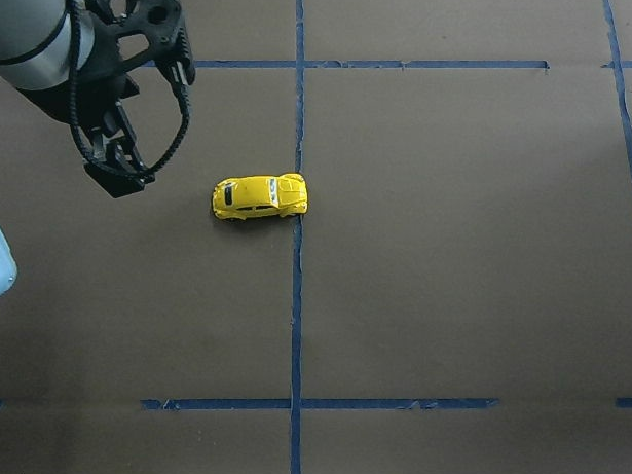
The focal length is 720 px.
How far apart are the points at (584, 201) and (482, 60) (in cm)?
21.0
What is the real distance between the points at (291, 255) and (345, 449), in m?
0.211
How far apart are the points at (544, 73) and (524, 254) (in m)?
0.233
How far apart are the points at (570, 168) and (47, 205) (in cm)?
61.4
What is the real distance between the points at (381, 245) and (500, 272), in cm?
13.7
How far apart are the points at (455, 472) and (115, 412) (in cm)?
35.7
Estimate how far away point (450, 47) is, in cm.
90.4
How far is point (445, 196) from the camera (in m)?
0.841
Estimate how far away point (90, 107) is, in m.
0.545
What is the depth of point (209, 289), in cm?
79.9
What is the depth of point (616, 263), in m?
0.815
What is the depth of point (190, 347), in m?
0.775
